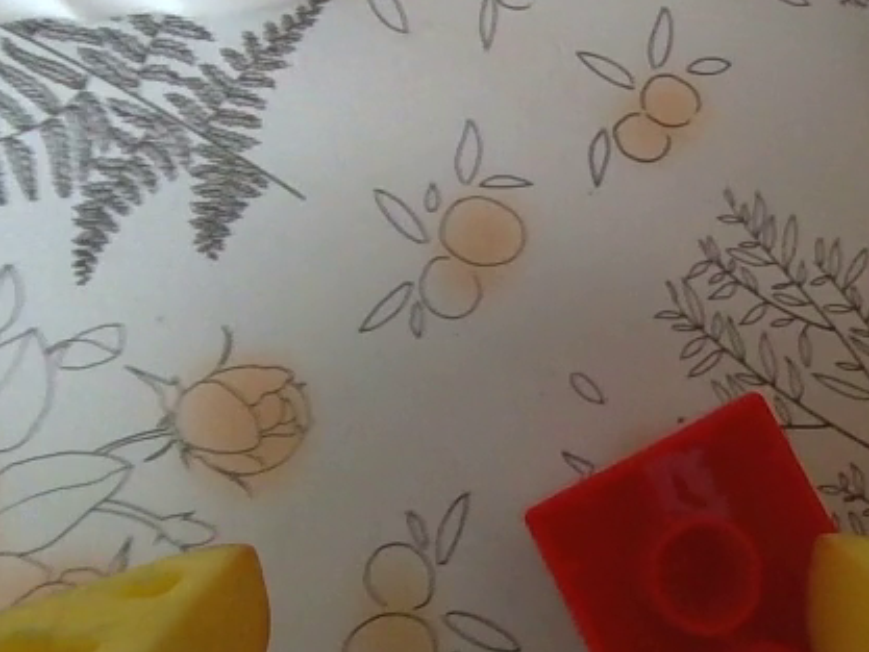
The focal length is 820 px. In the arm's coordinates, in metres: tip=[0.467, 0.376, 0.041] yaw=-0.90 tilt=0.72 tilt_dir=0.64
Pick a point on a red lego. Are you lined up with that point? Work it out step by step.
Red lego: pixel (711, 578)
Spot straight below the gripper: (537, 582)
Gap right in the image: about 0.021 m
Gap up in the image: about 0.000 m
Image right, in the arm's axes = (cos(yaw), sin(yaw)) = (cos(-0.90), sin(-0.90)) = (0.622, -0.783)
Image up, in the arm's axes = (-sin(yaw), cos(yaw)) = (0.783, 0.622)
Move = gap right * image right + gap up * image up = 0.021 * (0.622, -0.783) + 0.000 * (0.783, 0.622) = (0.013, -0.016) m
Goal = tip + move = (0.467, 0.376) + (0.013, -0.016) = (0.480, 0.360) m
Length of the move = sqrt(0.013^2 + (-0.016)^2) = 0.021 m
Lined up (within 0.02 m)? 0.021 >= 0.02, so no
